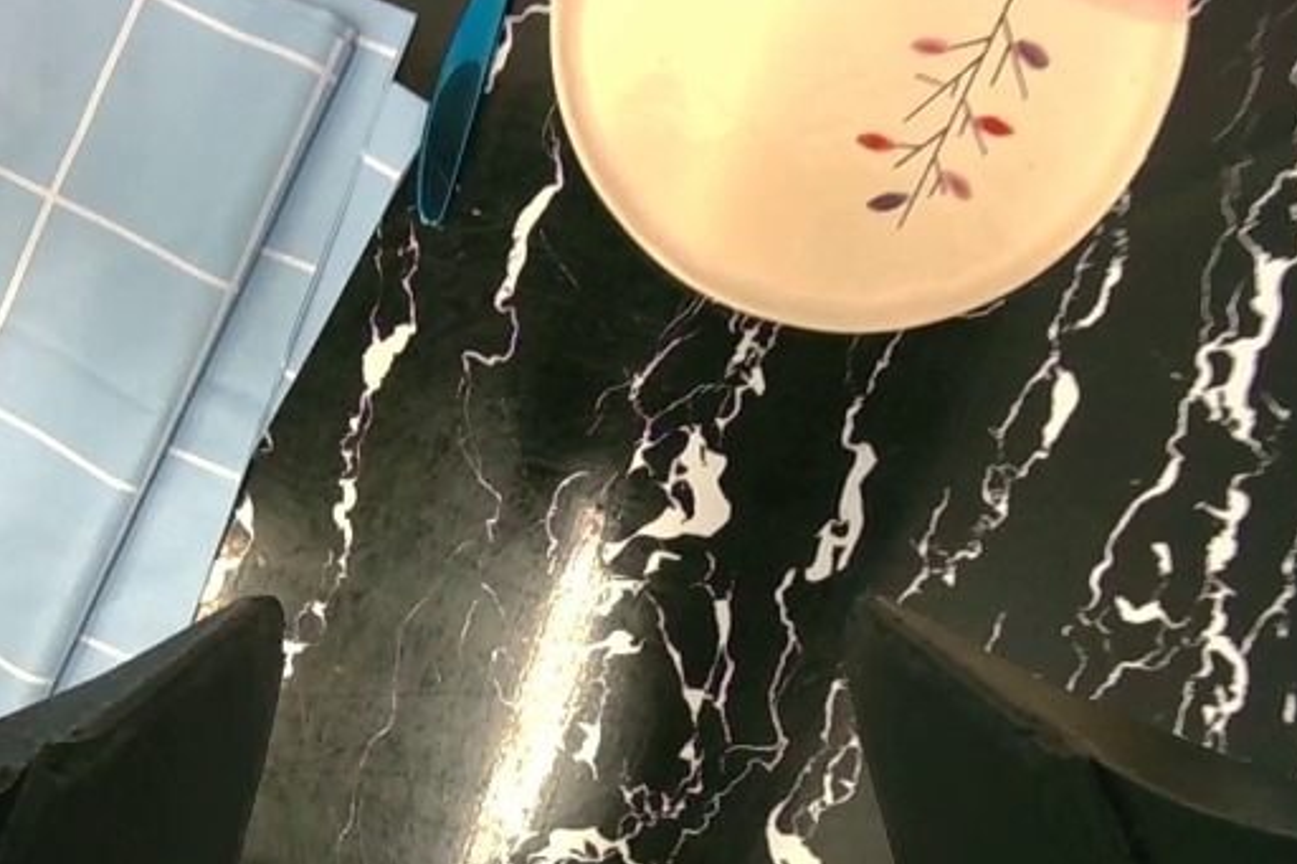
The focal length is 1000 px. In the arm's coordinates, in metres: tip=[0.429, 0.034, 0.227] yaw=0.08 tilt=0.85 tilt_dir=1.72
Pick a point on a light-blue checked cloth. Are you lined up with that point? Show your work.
Light-blue checked cloth: at (160, 148)
Going straight down, the gripper lands at: (615, 529)
Offset right in the image ≈ -0.164 m
Offset up in the image ≈ 0.141 m
Image right, in the arm's axes = (cos(yaw), sin(yaw)) = (cos(0.08), sin(0.08)) = (0.997, 0.080)
Image up, in the arm's axes = (-sin(yaw), cos(yaw)) = (-0.080, 0.997)
Move = offset right * image right + offset up * image up = -0.164 * (0.997, 0.080) + 0.141 * (-0.080, 0.997) = (-0.175, 0.127) m
New position = tip + move = (0.429, 0.034) + (-0.175, 0.127) = (0.254, 0.161) m
Length of the move = sqrt((-0.175)^2 + 0.127^2) = 0.216 m
Lined up (within 0.02 m)? 0.216 >= 0.02, so no
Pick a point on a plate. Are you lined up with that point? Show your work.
Plate: at (857, 97)
Going straight down, the gripper lands at: (615, 529)
Offset right in the image ≈ 0.084 m
Offset up in the image ≈ 0.149 m
Image right, in the arm's axes = (cos(yaw), sin(yaw)) = (cos(0.08), sin(0.08)) = (0.997, 0.080)
Image up, in the arm's axes = (-sin(yaw), cos(yaw)) = (-0.080, 0.997)
Move = offset right * image right + offset up * image up = 0.084 * (0.997, 0.080) + 0.149 * (-0.080, 0.997) = (0.072, 0.155) m
New position = tip + move = (0.429, 0.034) + (0.072, 0.155) = (0.501, 0.189) m
Length of the move = sqrt(0.072^2 + 0.155^2) = 0.171 m
Lined up (within 0.02 m)? 0.171 >= 0.02, so no
